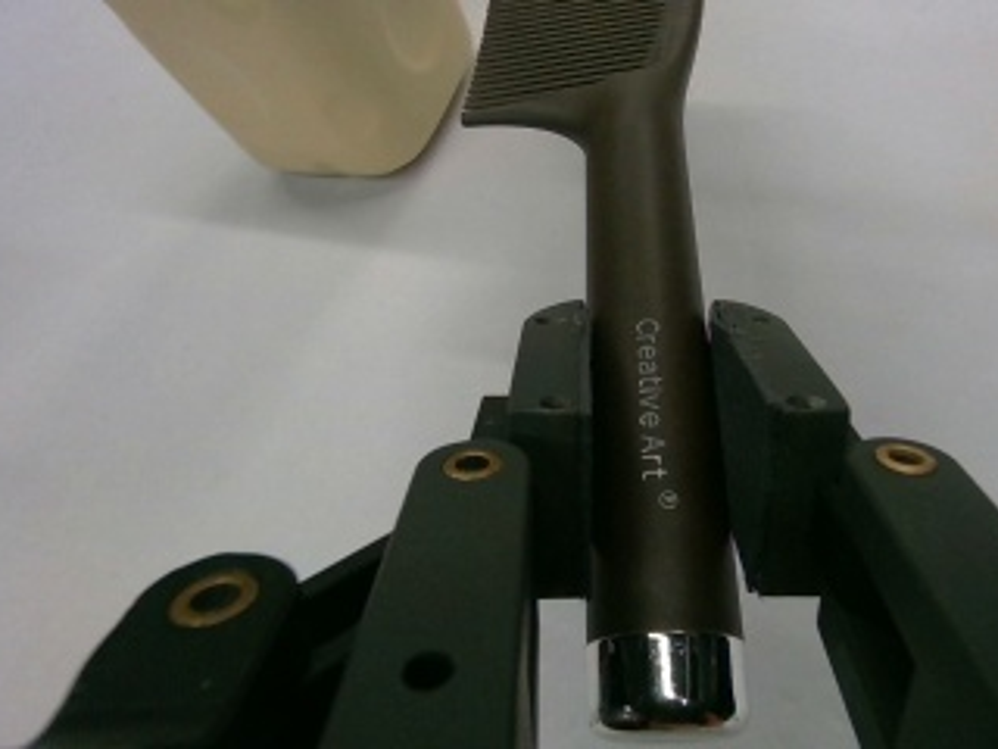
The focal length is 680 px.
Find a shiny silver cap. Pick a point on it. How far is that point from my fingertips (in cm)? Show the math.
Where the fingertips would meet: at (654, 413), depth ~ 11.2 cm
Shiny silver cap: at (668, 688), depth ~ 6.9 cm
Ahead = object depth - fingertip depth = 6.9 - 11.2 = -4.3 cm
Right of the fingertips ~ -0.2 cm
Down from the fingertips ~ 2.6 cm
Distance = sqrt(ahead**2 + right**2 + down**2) = sqrt((-4.3)**2 + (-0.2)**2 + 2.6**2) = 5.0 cm
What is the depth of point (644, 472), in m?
0.080
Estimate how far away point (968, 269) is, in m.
0.185
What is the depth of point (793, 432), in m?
0.069
